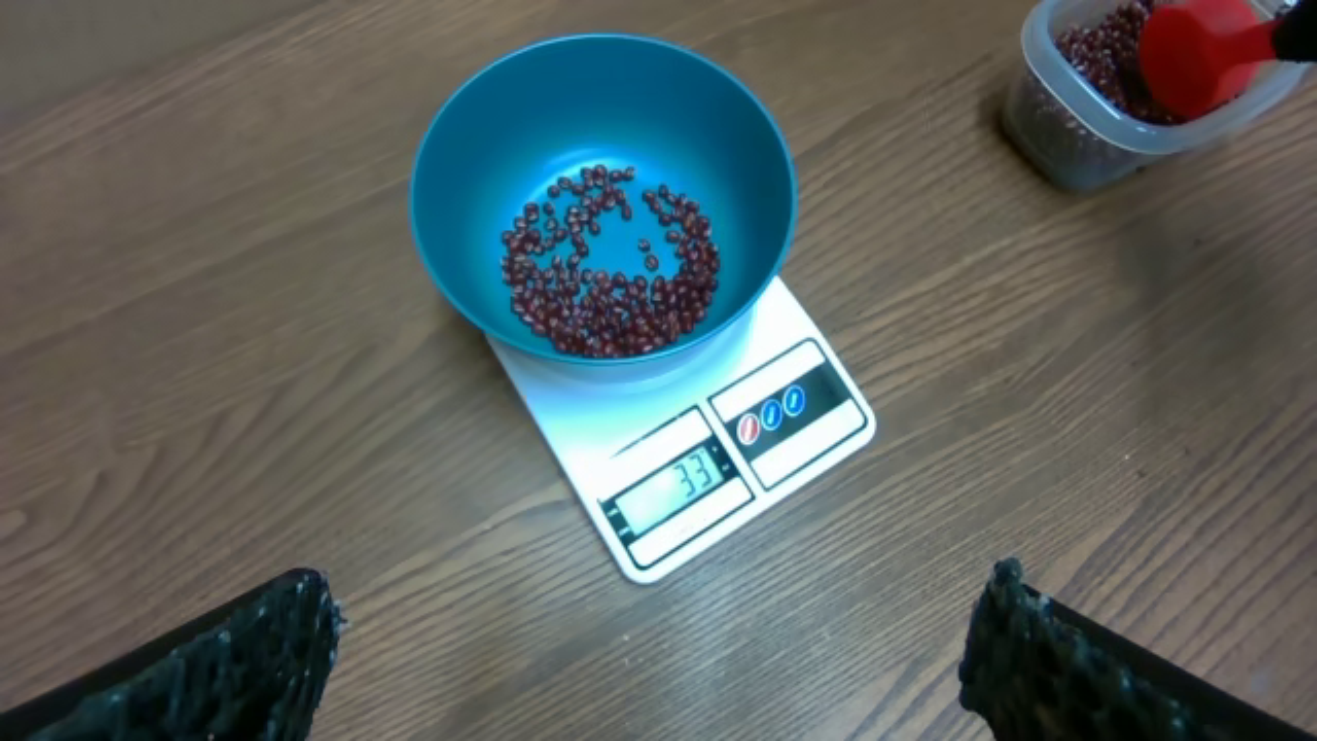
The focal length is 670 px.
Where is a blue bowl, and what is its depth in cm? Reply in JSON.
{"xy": [610, 99], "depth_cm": 34.1}
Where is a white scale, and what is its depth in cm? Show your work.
Position in the image: (692, 433)
Edges: (562, 466), (807, 319)
Apparent span = √((807 - 562)² + (466 - 319)²) = 286 px
Actual span ≈ 15.0 cm
Depth = focal length × actual span / apparent span = 670 × 15.0 / 286 = 35.1 cm
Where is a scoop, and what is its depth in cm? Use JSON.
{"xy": [1204, 40], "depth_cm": 34.8}
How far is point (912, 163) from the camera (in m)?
0.425
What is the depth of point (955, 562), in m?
0.340
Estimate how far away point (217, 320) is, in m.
0.370
